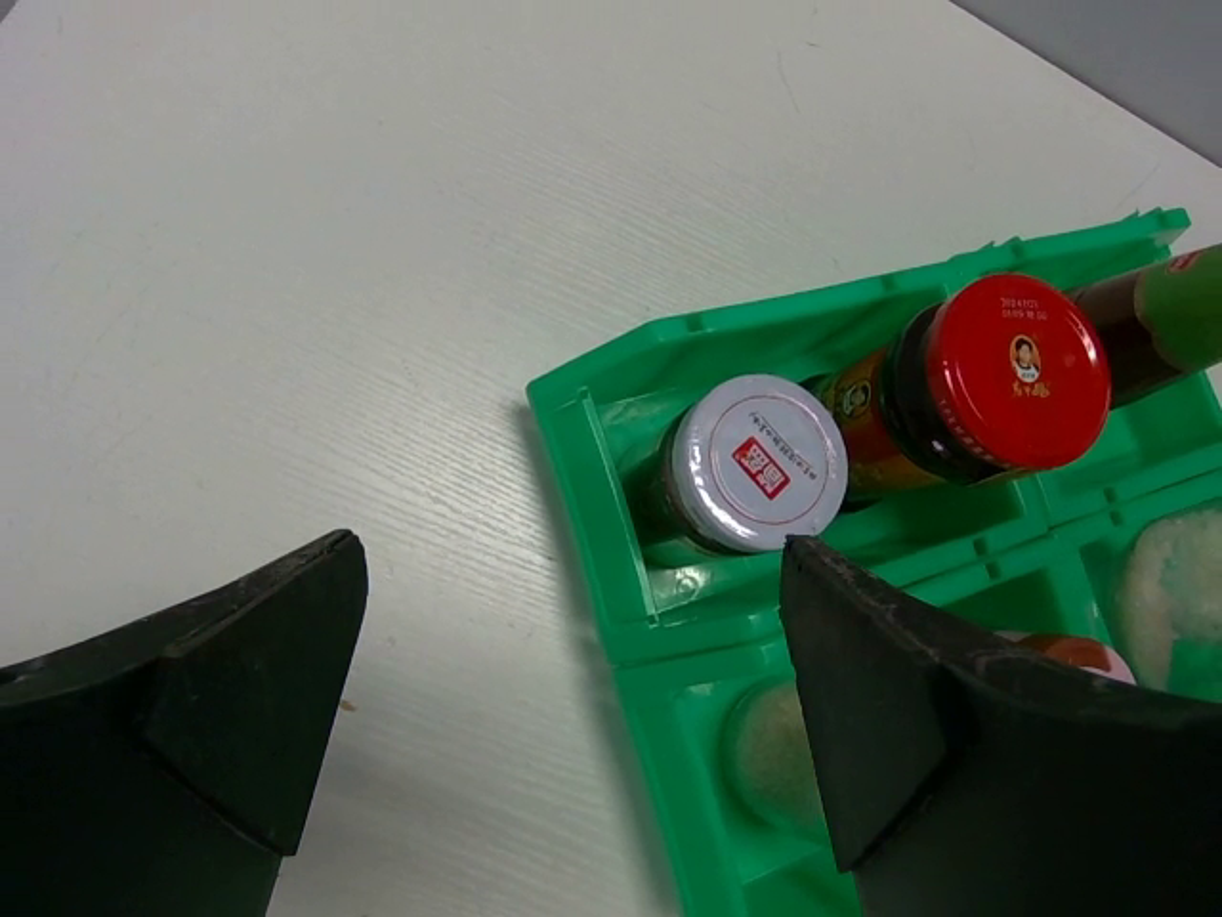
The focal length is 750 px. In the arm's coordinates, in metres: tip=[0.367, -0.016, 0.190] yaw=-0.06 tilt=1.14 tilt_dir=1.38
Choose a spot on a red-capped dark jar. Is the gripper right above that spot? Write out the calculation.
Red-capped dark jar: pixel (990, 386)
Spot straight below the gripper: (468, 600)
Offset right in the image ≈ 0.144 m
Offset up in the image ≈ 0.061 m
Image right, in the arm's axes = (cos(yaw), sin(yaw)) = (cos(-0.06), sin(-0.06)) = (0.998, -0.060)
Image up, in the arm's axes = (-sin(yaw), cos(yaw)) = (0.060, 0.998)
Move = offset right × image right + offset up × image up = 0.144 × (0.998, -0.060) + 0.061 × (0.060, 0.998) = (0.147, 0.052) m
New position = tip + move = (0.367, -0.016) + (0.147, 0.052) = (0.514, 0.036) m
Distance to move = √(0.147² + 0.052²) = 0.156 m
Lined up (within 0.02 m)? 0.156 ≥ 0.02, so no
